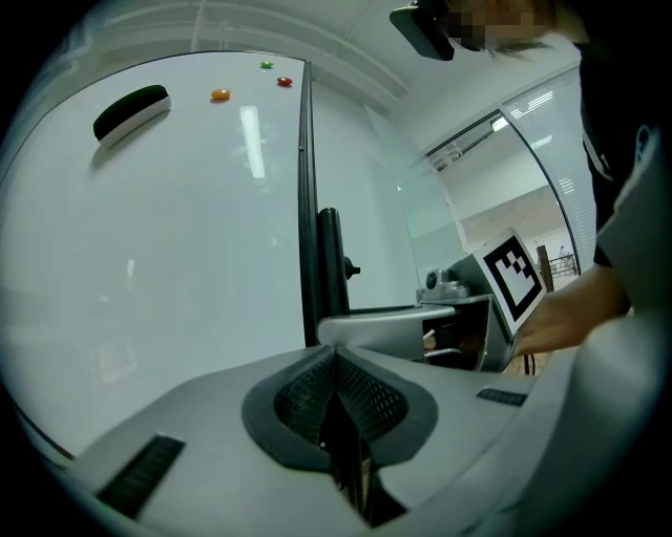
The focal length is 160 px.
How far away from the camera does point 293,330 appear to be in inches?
22.15

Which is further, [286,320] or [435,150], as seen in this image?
[435,150]

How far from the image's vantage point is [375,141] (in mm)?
1305

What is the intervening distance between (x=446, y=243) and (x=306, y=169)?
953mm

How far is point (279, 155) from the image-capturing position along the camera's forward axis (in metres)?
0.693

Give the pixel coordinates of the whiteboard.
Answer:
[159,274]

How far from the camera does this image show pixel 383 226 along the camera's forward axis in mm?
1000

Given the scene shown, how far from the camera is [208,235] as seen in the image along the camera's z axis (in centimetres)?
46.1

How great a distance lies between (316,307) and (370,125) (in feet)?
6.802

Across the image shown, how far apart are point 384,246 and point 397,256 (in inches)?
5.04

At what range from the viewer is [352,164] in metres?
0.990

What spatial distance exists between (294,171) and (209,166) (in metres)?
0.402

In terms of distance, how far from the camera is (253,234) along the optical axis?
0.557 metres

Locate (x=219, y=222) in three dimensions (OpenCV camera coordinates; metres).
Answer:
(-0.421, -0.167, 0.491)

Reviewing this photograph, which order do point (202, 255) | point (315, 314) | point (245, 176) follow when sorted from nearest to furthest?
1. point (315, 314)
2. point (202, 255)
3. point (245, 176)

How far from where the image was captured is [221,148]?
52.6 cm

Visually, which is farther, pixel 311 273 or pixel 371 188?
pixel 371 188

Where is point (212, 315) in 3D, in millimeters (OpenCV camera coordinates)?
(-392, 150, 421)
